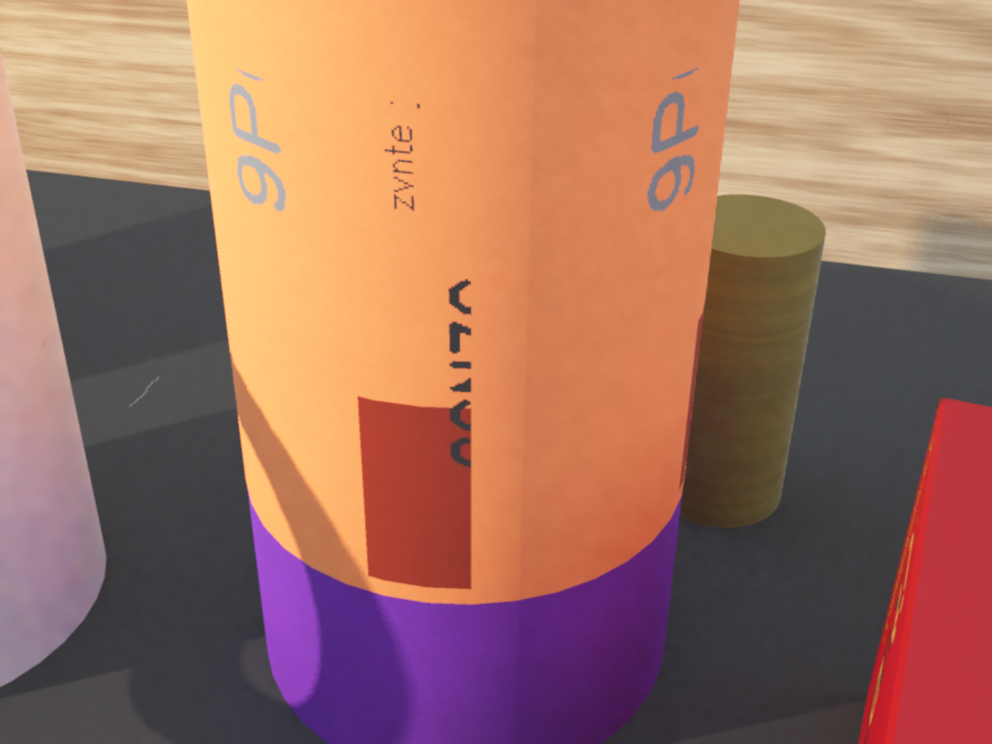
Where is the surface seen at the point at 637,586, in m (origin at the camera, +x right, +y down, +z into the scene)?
(0.023, 0.035, 0.199)

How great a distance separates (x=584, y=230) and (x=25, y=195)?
103 millimetres

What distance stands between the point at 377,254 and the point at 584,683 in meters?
0.086

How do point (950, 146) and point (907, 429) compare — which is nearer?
point (907, 429)

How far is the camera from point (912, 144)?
590mm

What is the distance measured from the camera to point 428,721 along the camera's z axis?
198mm

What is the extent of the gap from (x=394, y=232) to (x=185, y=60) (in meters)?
0.550

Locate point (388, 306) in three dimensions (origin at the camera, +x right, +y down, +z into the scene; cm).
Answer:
(-1.4, -0.8, 15.7)

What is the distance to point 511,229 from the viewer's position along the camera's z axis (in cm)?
15.1

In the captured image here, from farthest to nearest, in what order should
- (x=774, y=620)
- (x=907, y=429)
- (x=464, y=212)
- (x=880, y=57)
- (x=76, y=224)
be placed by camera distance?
(x=880, y=57)
(x=76, y=224)
(x=907, y=429)
(x=774, y=620)
(x=464, y=212)

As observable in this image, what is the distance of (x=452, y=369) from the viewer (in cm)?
16.1

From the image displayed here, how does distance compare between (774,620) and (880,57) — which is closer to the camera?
(774,620)

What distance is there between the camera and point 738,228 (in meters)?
0.238

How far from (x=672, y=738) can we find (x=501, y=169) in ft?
0.375

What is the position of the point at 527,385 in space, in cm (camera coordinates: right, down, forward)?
(0.4, 0.2, 16.4)

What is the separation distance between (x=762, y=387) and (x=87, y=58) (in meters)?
0.538

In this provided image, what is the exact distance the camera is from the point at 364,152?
0.147 m

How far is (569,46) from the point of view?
0.140m

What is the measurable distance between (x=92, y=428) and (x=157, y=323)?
5.0 centimetres

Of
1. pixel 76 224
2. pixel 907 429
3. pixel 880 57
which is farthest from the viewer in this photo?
pixel 880 57

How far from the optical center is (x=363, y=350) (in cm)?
16.2

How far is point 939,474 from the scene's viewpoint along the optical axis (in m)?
0.171
